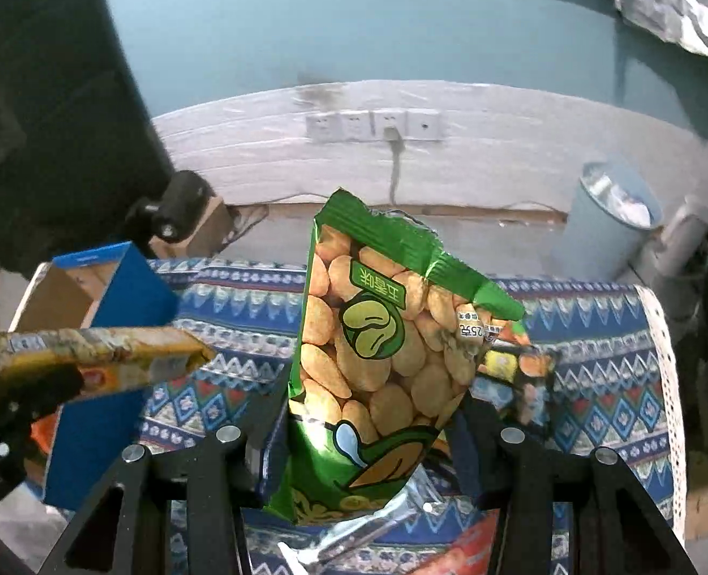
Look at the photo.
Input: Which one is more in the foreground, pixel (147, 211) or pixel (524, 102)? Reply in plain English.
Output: Depth-wise, of pixel (147, 211) and pixel (524, 102), the nearer is pixel (524, 102).
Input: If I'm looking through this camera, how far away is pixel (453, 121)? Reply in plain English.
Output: The picture puts pixel (453, 121) at a depth of 70.7 cm.
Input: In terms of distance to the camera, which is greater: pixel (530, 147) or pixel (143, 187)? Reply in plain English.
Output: Out of pixel (530, 147) and pixel (143, 187), the one further from the camera is pixel (143, 187).
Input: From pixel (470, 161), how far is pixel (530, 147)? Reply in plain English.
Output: Measured point to point, pixel (470, 161) and pixel (530, 147) are 17.1 cm apart.
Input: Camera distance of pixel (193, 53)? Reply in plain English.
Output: By my estimate, pixel (193, 53) is 61.9 cm from the camera.
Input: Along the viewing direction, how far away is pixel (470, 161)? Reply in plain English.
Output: Along the camera's viewing axis, pixel (470, 161) is 79.3 cm out.
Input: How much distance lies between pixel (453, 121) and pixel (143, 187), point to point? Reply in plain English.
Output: Going straight from pixel (453, 121) to pixel (143, 187) covers 89.5 cm.
